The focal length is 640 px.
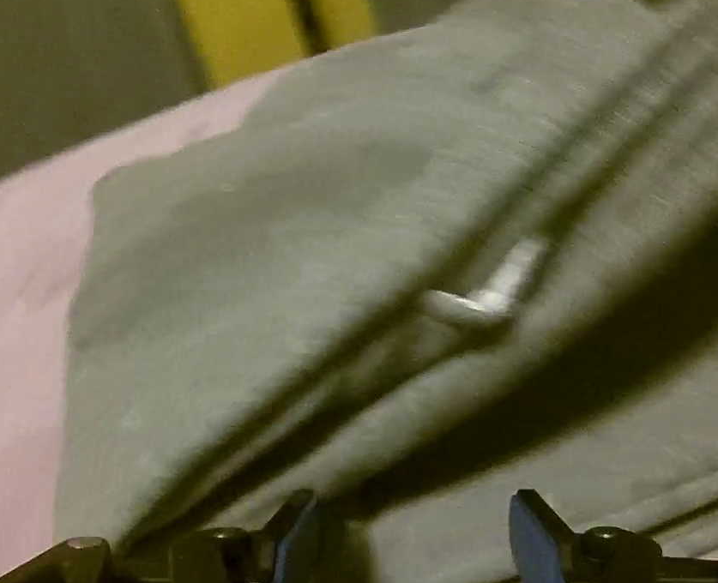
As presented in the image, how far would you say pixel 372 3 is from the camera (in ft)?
3.952

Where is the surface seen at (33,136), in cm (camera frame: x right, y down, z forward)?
(-71.0, -34.6, 123.9)

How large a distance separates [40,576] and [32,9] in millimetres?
1322

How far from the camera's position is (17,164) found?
1.267 m

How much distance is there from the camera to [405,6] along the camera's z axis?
1.212 m

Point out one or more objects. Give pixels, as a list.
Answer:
- white drawstring [487, 297]

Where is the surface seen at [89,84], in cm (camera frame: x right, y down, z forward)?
(-56.0, -43.5, 119.9)

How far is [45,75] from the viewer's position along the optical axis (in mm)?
1167

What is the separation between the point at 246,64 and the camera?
1226mm

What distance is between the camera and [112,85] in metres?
1.209

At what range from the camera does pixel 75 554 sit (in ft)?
0.290

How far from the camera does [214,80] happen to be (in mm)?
1248
